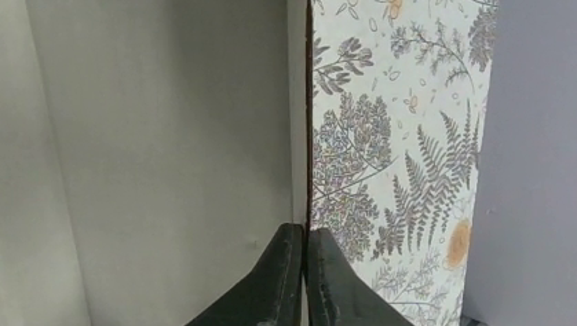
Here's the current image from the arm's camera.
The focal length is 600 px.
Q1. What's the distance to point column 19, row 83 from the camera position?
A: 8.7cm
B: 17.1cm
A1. B

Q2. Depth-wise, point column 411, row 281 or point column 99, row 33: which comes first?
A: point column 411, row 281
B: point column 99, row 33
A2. B

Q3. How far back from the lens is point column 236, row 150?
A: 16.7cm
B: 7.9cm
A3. A

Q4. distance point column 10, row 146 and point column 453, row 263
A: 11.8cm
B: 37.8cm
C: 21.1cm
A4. B

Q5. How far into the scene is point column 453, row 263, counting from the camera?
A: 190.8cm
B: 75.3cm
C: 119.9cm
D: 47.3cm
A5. D

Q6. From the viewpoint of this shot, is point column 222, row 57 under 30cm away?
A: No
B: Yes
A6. B

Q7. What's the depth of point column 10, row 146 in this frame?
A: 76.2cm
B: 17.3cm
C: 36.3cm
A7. B

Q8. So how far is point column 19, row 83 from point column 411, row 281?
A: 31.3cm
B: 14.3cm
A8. A

